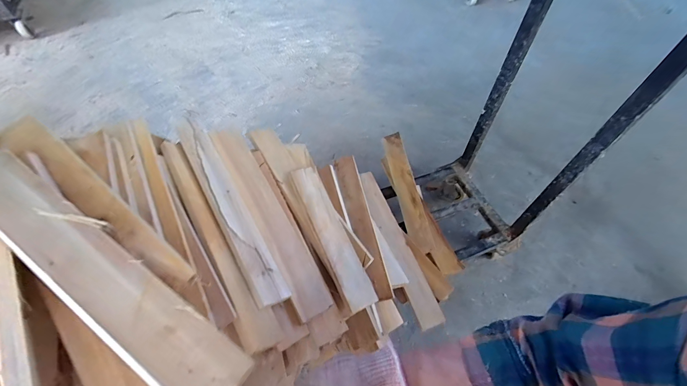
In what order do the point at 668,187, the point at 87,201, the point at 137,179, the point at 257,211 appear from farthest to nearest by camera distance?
the point at 668,187 → the point at 257,211 → the point at 137,179 → the point at 87,201

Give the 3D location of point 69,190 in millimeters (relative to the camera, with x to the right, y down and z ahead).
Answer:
(-419, -4, 457)

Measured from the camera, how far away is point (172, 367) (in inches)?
12.10

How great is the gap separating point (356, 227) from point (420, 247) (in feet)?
0.76

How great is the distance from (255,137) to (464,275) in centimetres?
91.5

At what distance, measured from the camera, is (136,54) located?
6.828ft

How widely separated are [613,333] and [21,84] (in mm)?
2845

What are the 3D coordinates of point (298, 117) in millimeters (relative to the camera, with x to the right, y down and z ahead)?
(-255, -431, 1696)

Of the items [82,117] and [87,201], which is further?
[82,117]

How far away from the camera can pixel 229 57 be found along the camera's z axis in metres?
2.07

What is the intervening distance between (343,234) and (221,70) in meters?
1.74

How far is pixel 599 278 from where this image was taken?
1.20 metres

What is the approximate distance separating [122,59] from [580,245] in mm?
2855

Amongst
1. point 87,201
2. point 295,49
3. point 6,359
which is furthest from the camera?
point 295,49

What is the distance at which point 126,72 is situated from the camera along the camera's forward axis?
1930 millimetres

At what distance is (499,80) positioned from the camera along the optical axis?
36.31 inches

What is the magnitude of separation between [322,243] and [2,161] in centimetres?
52.8

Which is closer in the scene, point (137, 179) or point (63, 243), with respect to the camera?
point (63, 243)

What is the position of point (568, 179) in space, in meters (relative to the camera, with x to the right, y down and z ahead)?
(0.605, -0.035, 0.803)

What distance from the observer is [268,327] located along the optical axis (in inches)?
20.17

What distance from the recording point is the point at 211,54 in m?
2.07

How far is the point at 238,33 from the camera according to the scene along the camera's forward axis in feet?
7.57
